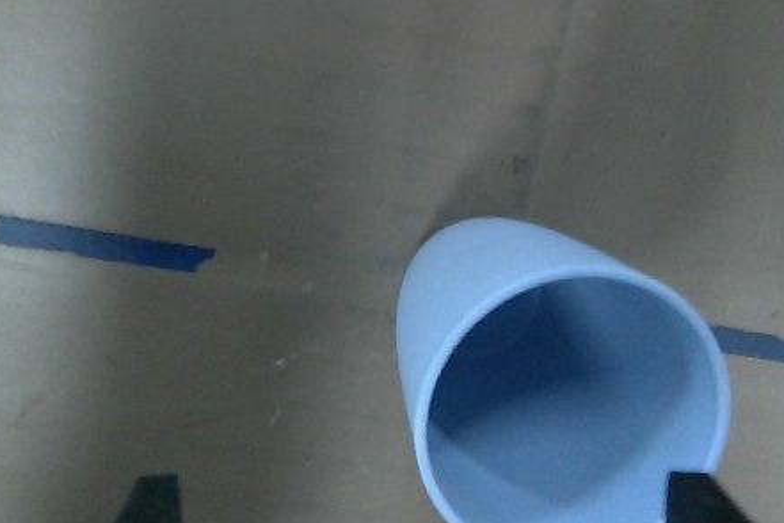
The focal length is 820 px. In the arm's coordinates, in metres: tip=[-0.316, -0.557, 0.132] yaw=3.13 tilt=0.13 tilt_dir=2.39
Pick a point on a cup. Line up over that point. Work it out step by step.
Cup: pixel (566, 381)
Spot straight below the gripper: (400, 399)
Offset right in the image: about 0.065 m
Offset up in the image: about -0.029 m (measured in the arm's xy plane; from this camera angle, the point appears above the landing spot)
Image right, in the arm's axes = (cos(yaw), sin(yaw)) = (cos(3.13), sin(3.13)) = (-1.000, 0.012)
Image up, in the arm's axes = (-sin(yaw), cos(yaw)) = (-0.012, -1.000)
Move = offset right * image right + offset up * image up = 0.065 * (-1.000, 0.012) + (-0.029) * (-0.012, -1.000) = (-0.065, 0.030) m
New position = tip + move = (-0.316, -0.557) + (-0.065, 0.030) = (-0.381, -0.527) m
Length of the move = sqrt((-0.065)^2 + 0.030^2) = 0.072 m
Lined up before the move (within 0.02 m)? 0.072 >= 0.02, so no
